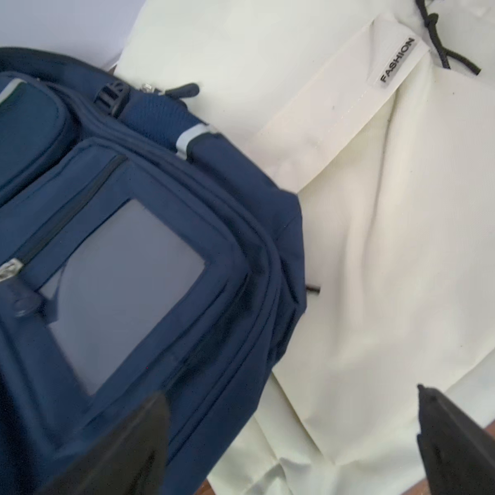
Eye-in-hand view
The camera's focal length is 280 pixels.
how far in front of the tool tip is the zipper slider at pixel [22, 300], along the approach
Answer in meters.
0.078 meters
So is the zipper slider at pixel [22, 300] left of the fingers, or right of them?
left
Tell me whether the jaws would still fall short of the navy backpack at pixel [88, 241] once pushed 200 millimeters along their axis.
nope
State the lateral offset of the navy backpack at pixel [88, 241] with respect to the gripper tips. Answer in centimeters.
left by 12.2 centimeters
